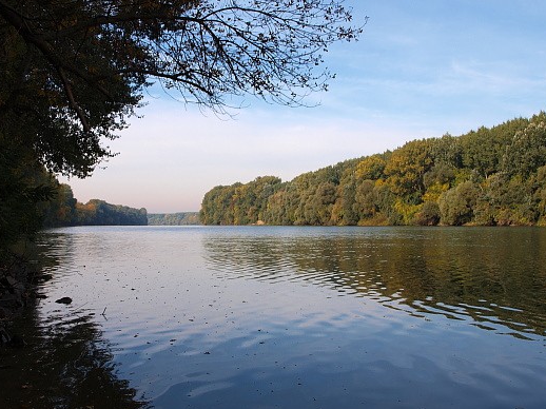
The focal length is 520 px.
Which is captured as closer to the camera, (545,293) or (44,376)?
(44,376)

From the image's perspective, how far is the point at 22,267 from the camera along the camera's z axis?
22272mm

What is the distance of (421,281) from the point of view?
20511 mm

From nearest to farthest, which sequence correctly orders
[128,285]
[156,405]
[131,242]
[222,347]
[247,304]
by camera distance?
[156,405] → [222,347] → [247,304] → [128,285] → [131,242]

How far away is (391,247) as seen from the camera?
40.1 metres

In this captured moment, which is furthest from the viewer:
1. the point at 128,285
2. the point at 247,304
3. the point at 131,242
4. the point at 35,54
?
the point at 131,242

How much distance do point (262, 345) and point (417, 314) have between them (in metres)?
5.18

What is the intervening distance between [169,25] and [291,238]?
52.9 metres

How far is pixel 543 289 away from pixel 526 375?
10.1m

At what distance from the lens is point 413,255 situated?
31.9 m

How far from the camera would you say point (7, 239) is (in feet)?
39.0

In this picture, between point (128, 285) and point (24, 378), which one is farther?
point (128, 285)

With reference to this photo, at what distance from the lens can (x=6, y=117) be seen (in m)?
16.9

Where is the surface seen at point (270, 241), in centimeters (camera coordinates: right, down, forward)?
(-38, 397, 5469)

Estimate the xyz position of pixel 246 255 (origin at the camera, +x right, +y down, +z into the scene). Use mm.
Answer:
(-1892, 3513, 35295)

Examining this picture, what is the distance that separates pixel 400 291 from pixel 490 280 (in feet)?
14.3

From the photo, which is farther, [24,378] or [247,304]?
[247,304]

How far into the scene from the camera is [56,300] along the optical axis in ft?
52.2

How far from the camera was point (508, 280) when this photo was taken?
20.1 m

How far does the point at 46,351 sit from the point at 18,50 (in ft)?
39.0

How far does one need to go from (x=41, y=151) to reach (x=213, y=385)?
17.1 m

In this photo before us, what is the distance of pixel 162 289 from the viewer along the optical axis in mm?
18697

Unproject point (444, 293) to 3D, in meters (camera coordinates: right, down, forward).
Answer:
(5.60, 2.95, 17.65)
